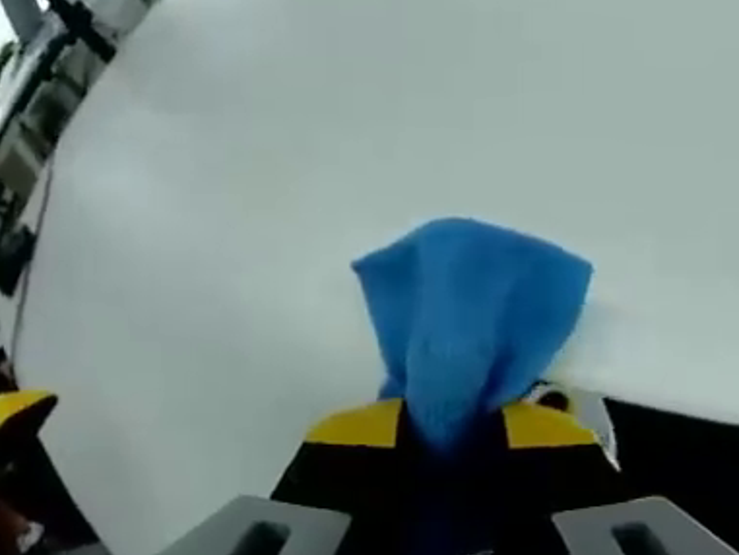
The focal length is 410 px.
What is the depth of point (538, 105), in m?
0.189
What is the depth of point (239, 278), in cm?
19.4
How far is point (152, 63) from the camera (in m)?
0.380
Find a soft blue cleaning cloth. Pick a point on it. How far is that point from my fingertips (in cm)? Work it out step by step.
Where the fingertips would meet: pixel (464, 387), depth ~ 12.8 cm
Soft blue cleaning cloth: pixel (474, 299), depth ~ 10.7 cm
Ahead = object depth - fingertip depth = 10.7 - 12.8 = -2.1 cm
Right of the fingertips ~ 0.0 cm
Down from the fingertips ~ -3.4 cm
Total distance = sqrt(ahead**2 + right**2 + down**2) = sqrt((-2.1)**2 + 0.0**2 + (-3.4)**2) = 4.0 cm
